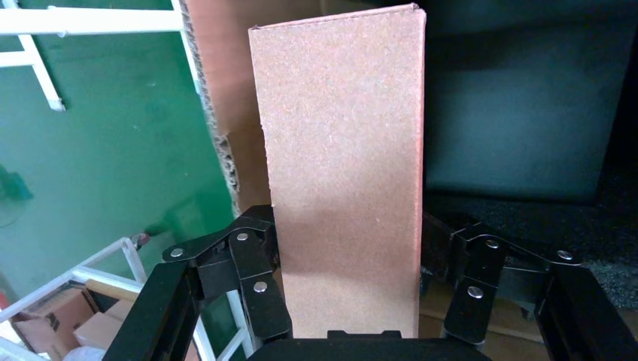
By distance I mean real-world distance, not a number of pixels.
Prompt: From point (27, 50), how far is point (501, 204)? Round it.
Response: Around 2.00 m.

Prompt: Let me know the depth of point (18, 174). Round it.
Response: Depth: 2.20 m.

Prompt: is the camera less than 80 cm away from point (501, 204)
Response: Yes.

